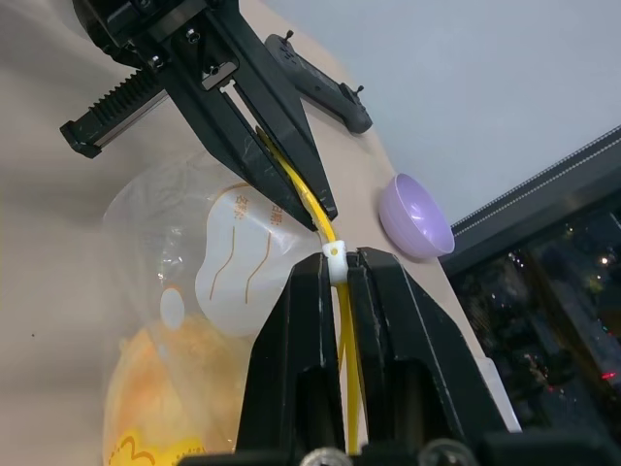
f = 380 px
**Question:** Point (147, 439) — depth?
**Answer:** 152 mm

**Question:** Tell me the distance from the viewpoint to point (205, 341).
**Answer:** 145 mm

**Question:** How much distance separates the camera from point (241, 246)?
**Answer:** 123 mm

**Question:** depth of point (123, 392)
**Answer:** 173 mm

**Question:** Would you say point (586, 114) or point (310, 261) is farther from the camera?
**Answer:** point (586, 114)

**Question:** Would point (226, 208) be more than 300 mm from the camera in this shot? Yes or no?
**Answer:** no

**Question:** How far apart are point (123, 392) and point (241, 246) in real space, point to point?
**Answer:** 105 mm

